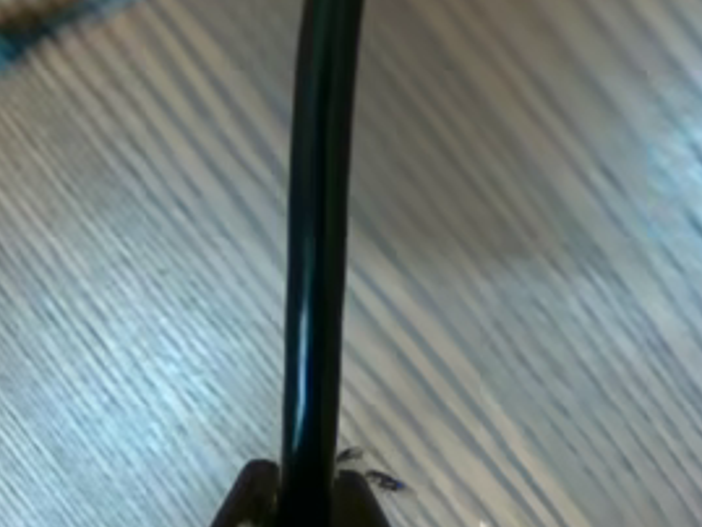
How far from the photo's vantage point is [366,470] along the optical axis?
8.64 inches

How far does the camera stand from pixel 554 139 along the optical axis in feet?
0.603

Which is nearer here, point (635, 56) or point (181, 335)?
point (635, 56)

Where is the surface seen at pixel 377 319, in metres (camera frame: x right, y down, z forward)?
(0.006, 0.013, 0.206)

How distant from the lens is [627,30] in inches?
6.83

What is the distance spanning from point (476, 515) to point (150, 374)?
0.091m

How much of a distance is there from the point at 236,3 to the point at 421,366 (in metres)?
0.096

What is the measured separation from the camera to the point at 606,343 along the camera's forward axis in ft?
0.643

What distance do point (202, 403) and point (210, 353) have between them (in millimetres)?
15

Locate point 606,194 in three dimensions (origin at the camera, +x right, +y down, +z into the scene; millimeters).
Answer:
(55, -15, 185)

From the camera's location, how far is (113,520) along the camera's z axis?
0.242 meters

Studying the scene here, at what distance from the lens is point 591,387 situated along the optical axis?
20.1cm

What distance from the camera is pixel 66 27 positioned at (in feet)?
0.649

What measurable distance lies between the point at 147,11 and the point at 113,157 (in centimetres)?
3.7

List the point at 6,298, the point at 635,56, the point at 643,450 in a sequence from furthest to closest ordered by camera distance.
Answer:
the point at 6,298
the point at 643,450
the point at 635,56

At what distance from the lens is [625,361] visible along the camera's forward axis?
197 mm

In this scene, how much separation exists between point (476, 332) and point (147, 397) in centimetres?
8.9

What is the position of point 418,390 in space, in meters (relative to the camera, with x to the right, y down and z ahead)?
(0.016, 0.030, 0.210)

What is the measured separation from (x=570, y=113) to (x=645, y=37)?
0.070ft

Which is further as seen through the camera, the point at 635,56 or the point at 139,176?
the point at 139,176

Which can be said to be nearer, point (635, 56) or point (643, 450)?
point (635, 56)

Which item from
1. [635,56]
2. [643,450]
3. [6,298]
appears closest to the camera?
[635,56]

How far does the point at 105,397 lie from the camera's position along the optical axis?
22.9cm
